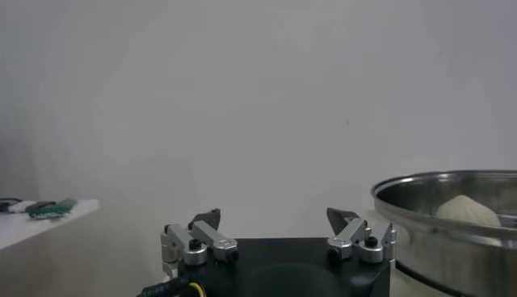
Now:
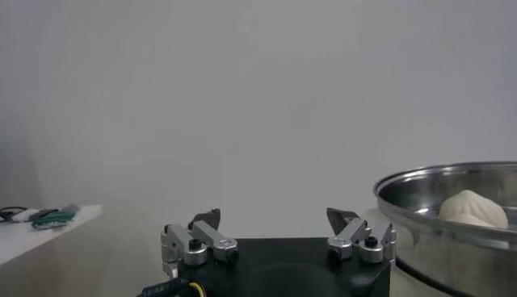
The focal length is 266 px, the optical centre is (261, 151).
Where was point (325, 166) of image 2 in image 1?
[324, 170]
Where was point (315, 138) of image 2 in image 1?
[314, 141]
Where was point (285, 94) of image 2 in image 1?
[286, 96]
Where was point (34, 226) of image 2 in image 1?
[31, 215]
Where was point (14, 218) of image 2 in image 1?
[10, 209]
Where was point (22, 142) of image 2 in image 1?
[21, 134]
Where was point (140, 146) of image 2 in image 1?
[140, 142]
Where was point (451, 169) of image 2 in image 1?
[447, 175]
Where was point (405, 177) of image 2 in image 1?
[402, 182]
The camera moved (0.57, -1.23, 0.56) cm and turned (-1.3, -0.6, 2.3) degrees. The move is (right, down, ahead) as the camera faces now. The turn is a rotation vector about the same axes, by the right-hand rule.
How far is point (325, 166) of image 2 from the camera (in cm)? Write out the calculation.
Same point in image 1: (324, 170)
Lens distortion: small
With the camera's turn undone = (324, 170) rotated by (1.3, 0.6, -2.3) degrees = (327, 161)
Disparity in y = 161 - 166 = -5 px, too small to triangulate
Depth by eye ~ 64.4 cm
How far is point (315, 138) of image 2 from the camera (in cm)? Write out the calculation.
Same point in image 1: (314, 141)
Lens distortion: small
With the camera's turn undone = (314, 141) rotated by (1.3, 0.6, -2.3) degrees = (316, 133)
Disparity in y = 133 - 138 = -5 px, too small to triangulate
Depth by eye ~ 63.8 cm
